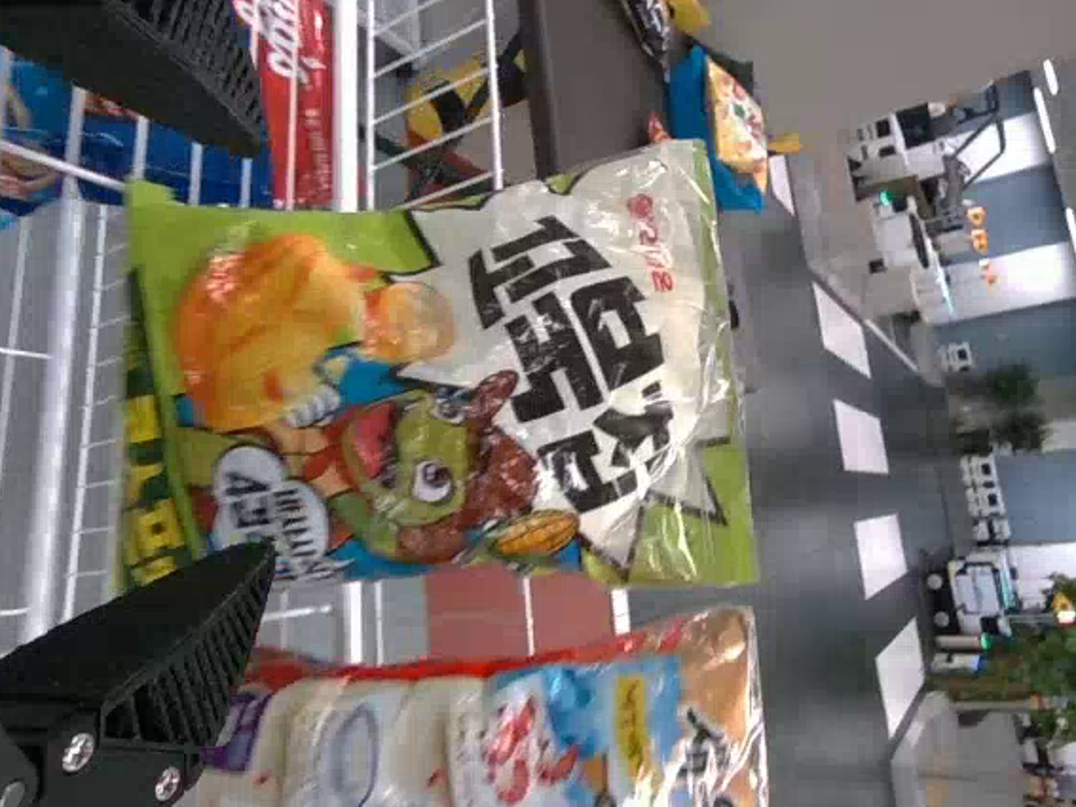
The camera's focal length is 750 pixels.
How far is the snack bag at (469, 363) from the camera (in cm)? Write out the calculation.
Actual span ~ 20.7 cm
Endpoints: (129, 363), (729, 363)
Span in pixels = 729 - 129 = 600 px
Depth = focal length * actual span / span in pixels = 750 * 20.7 / 600 = 25.9 cm
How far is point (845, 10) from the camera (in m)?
1.57
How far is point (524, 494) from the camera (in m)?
0.24
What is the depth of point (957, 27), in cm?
161.5
